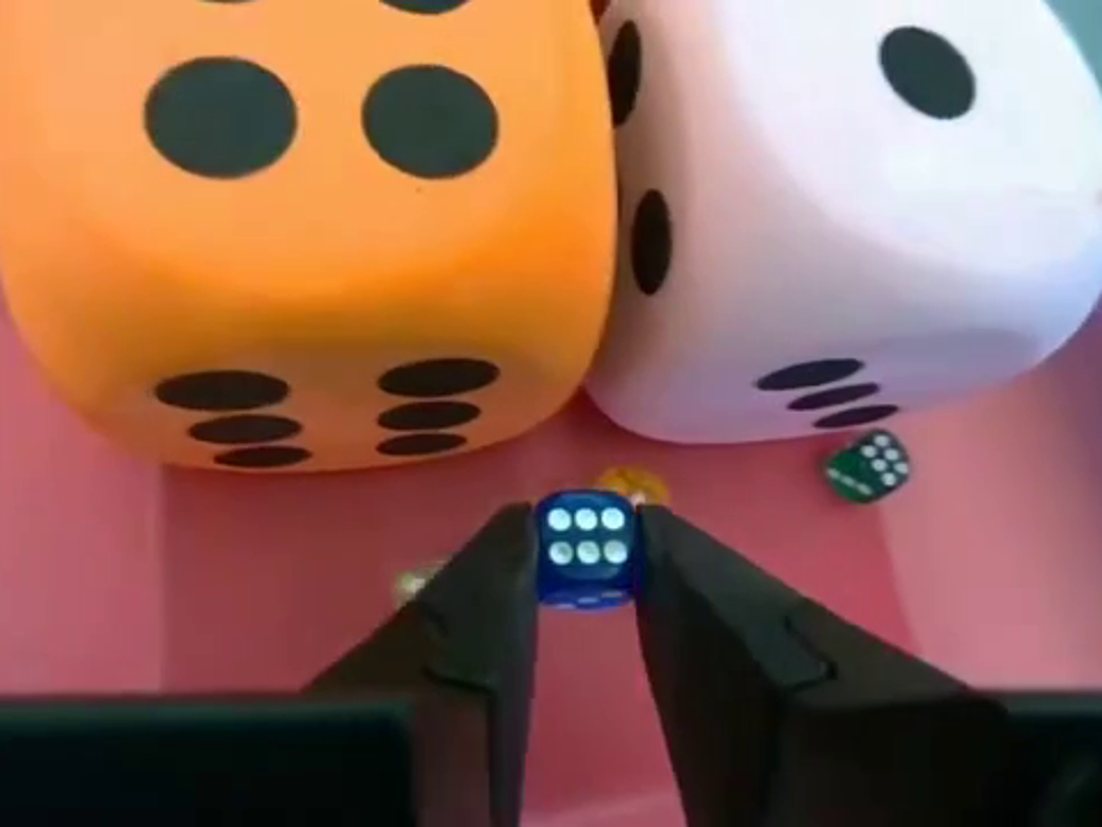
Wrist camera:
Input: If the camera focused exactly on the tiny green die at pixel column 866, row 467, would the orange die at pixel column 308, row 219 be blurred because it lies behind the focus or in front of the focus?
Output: in front of the focus
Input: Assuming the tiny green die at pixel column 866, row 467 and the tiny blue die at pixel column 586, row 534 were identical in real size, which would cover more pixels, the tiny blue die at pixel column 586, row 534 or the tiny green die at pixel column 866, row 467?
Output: the tiny blue die
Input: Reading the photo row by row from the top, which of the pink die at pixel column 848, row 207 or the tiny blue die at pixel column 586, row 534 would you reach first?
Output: the pink die
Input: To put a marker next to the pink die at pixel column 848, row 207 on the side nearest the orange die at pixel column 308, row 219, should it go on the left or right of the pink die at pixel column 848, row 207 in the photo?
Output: left
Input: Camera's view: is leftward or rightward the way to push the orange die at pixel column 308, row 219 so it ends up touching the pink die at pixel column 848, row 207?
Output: rightward
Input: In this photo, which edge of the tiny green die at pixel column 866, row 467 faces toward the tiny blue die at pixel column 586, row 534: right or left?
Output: left
